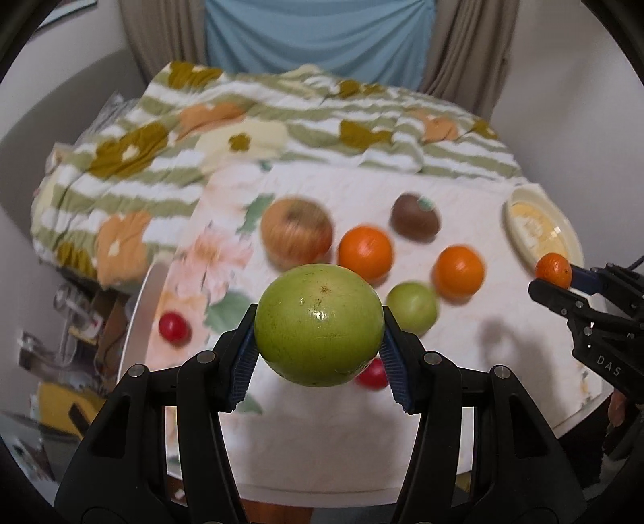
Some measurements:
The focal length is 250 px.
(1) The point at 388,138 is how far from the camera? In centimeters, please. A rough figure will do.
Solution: 68
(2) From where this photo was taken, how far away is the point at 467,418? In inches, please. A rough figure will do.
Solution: 7
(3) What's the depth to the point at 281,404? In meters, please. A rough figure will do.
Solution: 0.18
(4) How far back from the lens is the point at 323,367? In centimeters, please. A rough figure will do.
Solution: 8
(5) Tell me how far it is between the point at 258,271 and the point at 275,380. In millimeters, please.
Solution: 113
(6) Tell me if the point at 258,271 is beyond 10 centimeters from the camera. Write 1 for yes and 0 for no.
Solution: 1
